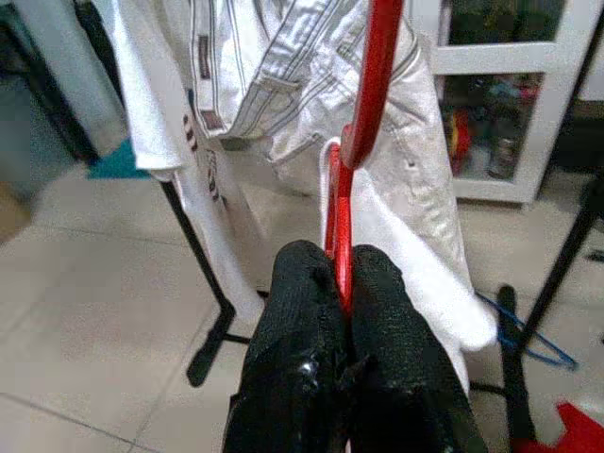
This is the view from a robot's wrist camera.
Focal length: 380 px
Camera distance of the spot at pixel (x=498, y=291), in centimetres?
92.7 centimetres

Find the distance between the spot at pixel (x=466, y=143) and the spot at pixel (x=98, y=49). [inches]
34.5 inches

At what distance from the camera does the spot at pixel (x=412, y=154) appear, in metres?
0.390 metres

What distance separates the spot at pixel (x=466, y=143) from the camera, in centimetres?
101.0 centimetres

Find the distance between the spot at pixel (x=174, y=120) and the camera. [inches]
16.2 inches

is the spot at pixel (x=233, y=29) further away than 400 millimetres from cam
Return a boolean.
true

